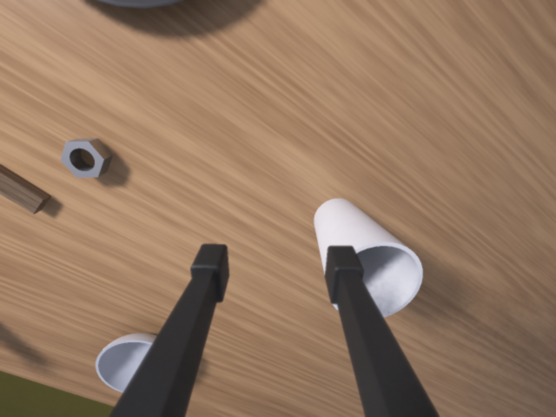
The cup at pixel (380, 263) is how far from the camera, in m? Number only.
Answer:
0.252
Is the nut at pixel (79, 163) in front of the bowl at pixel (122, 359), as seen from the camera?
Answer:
yes
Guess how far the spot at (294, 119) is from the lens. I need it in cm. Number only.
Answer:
26.1
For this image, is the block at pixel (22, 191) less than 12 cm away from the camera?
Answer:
no
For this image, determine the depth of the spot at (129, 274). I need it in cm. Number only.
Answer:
31.4
